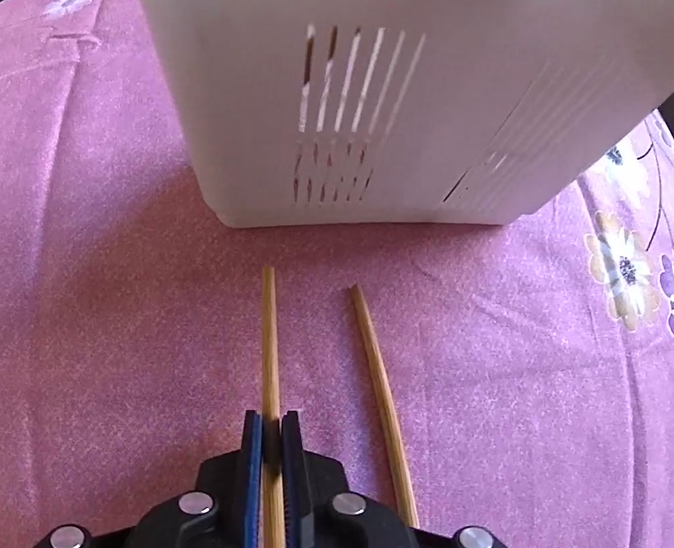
Which is the far one, point 210,101 or point 290,273?
Point 290,273

How far is point 454,479 located from point 133,207?
166 mm

How much deeper does point 133,207 sit in the image than point 432,29?
82 mm

Need depth of point 454,479 from the camera.
135 mm

how far away is point 554,328 from point 432,29
140 mm

how far point 290,273 from point 210,101
79 mm

Is point 138,239 more distant from the camera than 200 mm?
Nope

